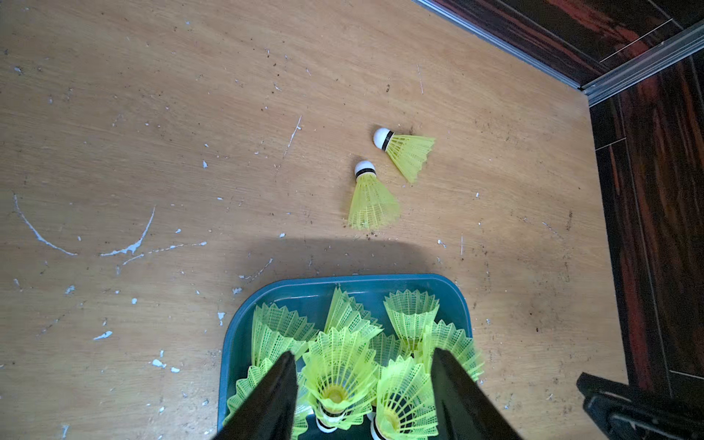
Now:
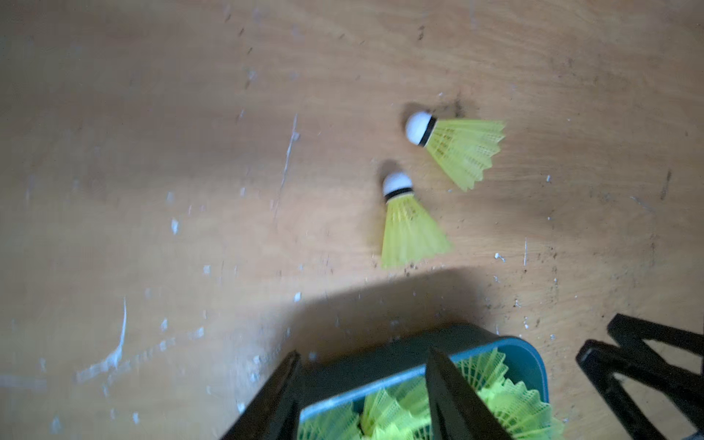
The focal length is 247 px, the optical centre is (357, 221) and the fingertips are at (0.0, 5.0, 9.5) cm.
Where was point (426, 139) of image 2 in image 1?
[386, 144]
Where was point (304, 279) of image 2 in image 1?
[289, 223]
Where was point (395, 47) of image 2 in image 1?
[370, 92]
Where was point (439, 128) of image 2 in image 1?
[394, 137]
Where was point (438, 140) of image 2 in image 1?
[394, 144]
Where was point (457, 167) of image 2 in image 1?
[405, 161]
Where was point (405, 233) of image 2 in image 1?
[367, 199]
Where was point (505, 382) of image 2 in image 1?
[439, 323]
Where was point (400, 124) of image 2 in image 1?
[371, 136]
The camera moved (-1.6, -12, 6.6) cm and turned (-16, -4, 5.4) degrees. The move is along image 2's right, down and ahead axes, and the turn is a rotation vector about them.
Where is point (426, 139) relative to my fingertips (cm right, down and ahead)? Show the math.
Match in image 1: (386, 144)
Lens distortion: small
Without the rotation = (386, 144) rotated by (16, 4, -5.4) degrees = (397, 53)
Parallax in y = 53 − 139 = -86 px
Pixels from centre = 53 − 221 = -168 px
Depth = (focal length × move down − pixels from centre × move ahead) / parallax = (247 × (-12) − (-168) × 6.6) / (-86) = (-2964 − (-1108.8)) / (-86) = -1855.2 / (-86) = 21.6 cm
Right of the camera ≈ 6.0 cm
Down from the camera ≈ -6.7 cm
Offset = (right, down, depth) − fingertips = (6.0, -6.7, 21.6) − (0.0, 5.0, 9.5) = (6.0, -11.7, 12.1) cm
Would the fingertips close on that exact spot? no
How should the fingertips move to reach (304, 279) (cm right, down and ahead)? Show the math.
Match in image 1: (289, 223)
Lens distortion: small
Without the rotation = (289, 223) rotated by (16, 4, -5.4) degrees = (303, 159)
Parallax in y = 159 − 279 = -120 px
Pixels from centre = 159 − 221 = -62 px
Depth = (focal length × move down − pixels from centre × move ahead) / parallax = (247 × (-12) − (-62) × 6.6) / (-120) = (-2964 − (-409.2)) / (-120) = -2554.8 / (-120) = 21.3 cm
Right of the camera ≈ -4.6 cm
Down from the camera ≈ 4.6 cm
Offset = (right, down, depth) − fingertips = (-4.6, 4.6, 21.3) − (0.0, 5.0, 9.5) = (-4.6, -0.4, 11.8) cm
Would the fingertips close on that exact spot? no
